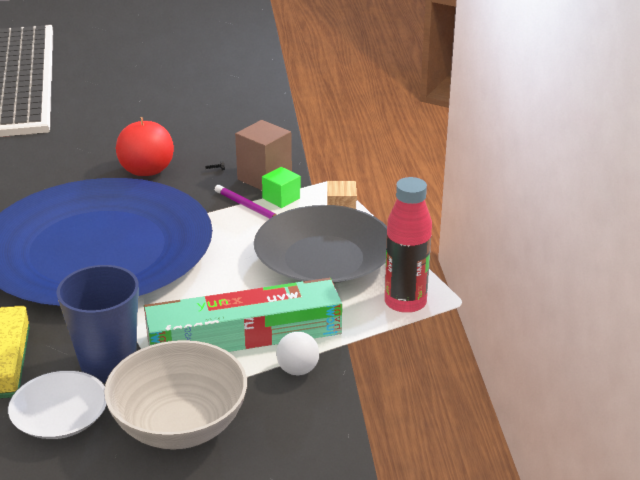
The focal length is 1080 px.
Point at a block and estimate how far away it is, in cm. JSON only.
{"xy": [262, 152], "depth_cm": 131.6}
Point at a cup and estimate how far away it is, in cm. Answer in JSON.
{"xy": [104, 327], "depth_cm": 99.9}
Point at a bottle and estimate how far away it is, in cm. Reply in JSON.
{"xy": [408, 248], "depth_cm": 109.3}
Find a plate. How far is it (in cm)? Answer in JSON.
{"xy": [100, 234], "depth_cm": 125.6}
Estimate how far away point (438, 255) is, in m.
2.33
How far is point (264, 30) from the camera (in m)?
1.78
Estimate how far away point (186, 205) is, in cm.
128.8
